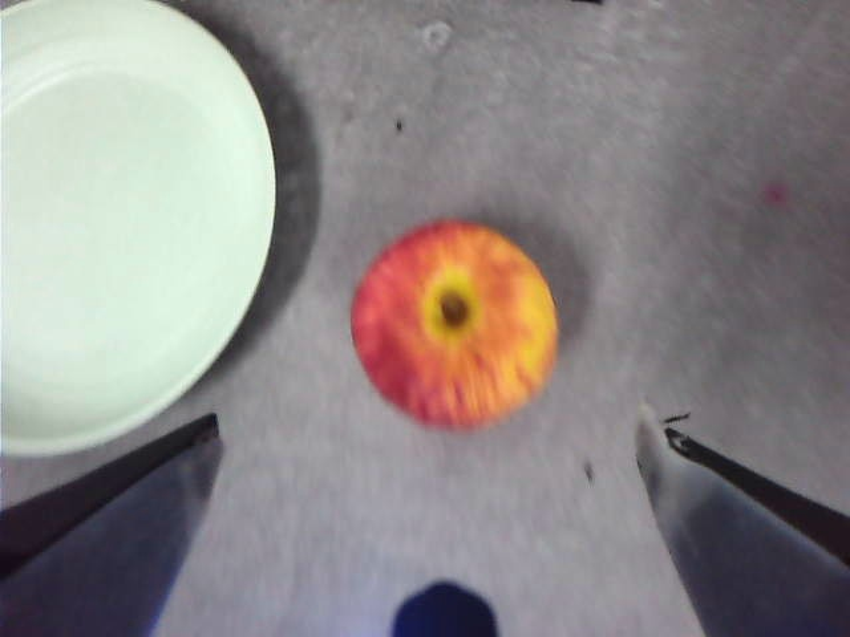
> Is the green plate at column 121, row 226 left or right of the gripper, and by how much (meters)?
left 0.144
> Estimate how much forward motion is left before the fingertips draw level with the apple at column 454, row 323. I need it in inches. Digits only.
2.5
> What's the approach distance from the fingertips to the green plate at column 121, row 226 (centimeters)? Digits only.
15.9
